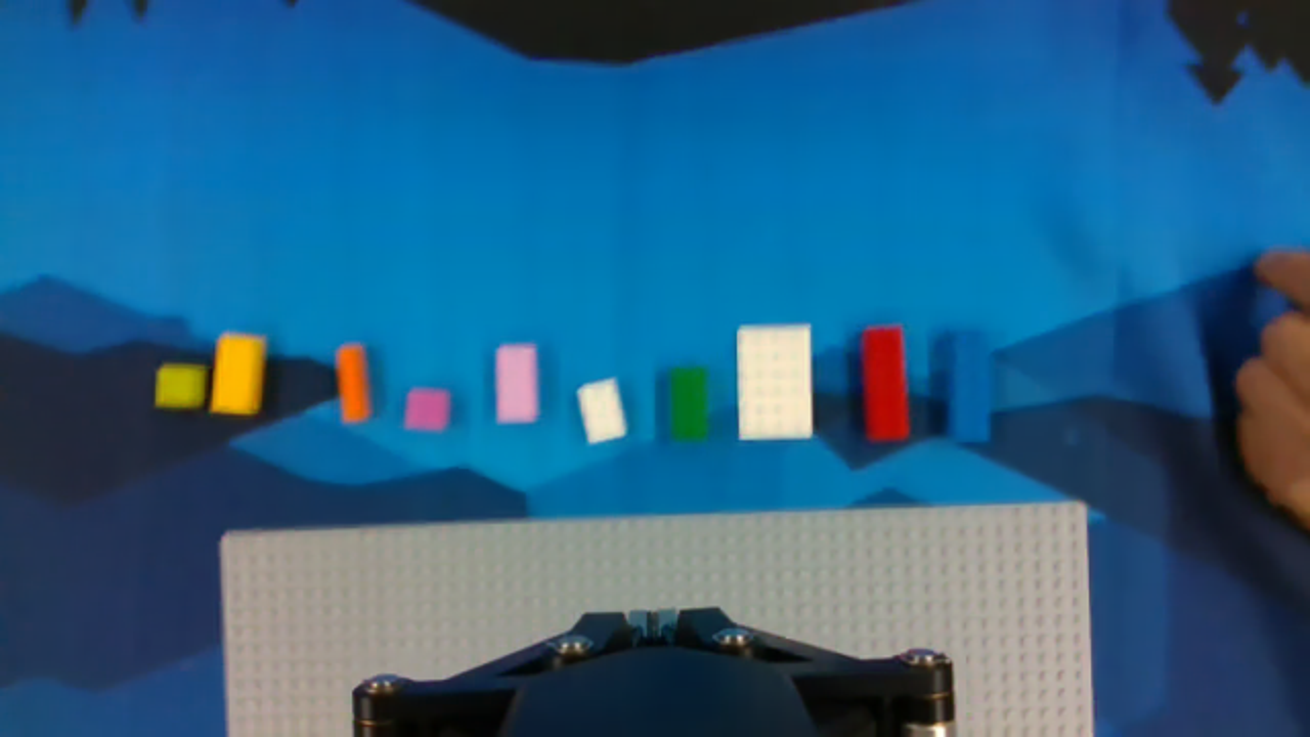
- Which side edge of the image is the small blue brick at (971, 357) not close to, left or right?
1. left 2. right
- 1
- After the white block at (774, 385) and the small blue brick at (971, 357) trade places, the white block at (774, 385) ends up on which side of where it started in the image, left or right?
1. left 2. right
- 2
